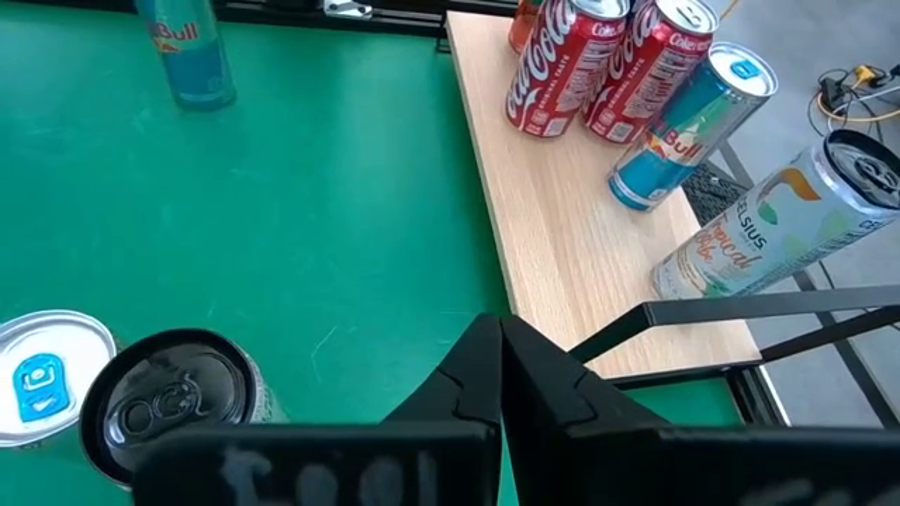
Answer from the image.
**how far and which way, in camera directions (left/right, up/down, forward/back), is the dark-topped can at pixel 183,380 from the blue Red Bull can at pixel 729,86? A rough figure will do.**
left 280 millimetres; down 157 millimetres; back 135 millimetres

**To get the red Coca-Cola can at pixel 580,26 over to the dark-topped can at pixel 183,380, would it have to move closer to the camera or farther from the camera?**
closer

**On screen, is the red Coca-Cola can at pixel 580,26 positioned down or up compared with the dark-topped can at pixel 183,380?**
up

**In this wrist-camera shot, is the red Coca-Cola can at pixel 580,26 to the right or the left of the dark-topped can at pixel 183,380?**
right

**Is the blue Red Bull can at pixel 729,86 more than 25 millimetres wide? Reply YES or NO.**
YES

